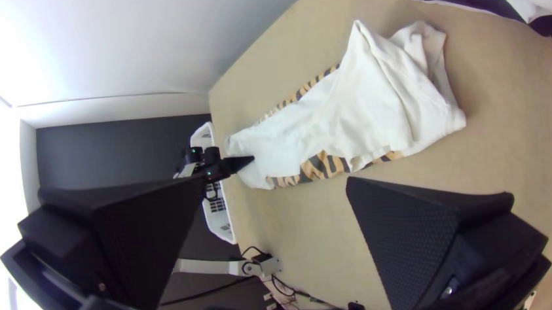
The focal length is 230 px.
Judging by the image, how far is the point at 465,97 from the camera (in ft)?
0.699

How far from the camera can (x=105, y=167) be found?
1.361 m

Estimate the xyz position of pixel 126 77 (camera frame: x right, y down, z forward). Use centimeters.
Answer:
(-70.1, -33.5, 82.9)

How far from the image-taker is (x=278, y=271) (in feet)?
2.225

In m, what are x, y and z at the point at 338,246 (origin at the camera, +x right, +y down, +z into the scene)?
(0.136, 0.205, 0.456)

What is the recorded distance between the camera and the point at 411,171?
0.999ft

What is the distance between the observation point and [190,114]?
5.980ft

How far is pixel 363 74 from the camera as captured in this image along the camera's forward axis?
278mm

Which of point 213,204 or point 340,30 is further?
point 213,204

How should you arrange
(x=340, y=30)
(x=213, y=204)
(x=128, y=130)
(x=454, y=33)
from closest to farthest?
(x=454, y=33) → (x=340, y=30) → (x=213, y=204) → (x=128, y=130)

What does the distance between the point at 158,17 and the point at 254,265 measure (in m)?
0.805

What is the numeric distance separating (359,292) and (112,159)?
1761 mm

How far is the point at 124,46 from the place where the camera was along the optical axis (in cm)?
59.3

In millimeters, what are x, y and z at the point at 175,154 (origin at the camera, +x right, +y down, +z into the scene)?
(-824, 15, 1717)

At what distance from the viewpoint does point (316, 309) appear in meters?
0.556

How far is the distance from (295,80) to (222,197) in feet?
3.261

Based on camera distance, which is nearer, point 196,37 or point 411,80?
point 411,80

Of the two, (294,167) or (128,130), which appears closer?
(294,167)

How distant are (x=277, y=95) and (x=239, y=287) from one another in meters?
1.947

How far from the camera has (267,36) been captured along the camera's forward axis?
0.534m

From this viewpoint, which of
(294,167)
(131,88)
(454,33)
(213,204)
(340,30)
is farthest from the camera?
(213,204)

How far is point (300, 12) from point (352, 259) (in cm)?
55.1

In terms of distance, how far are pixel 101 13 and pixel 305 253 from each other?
875mm
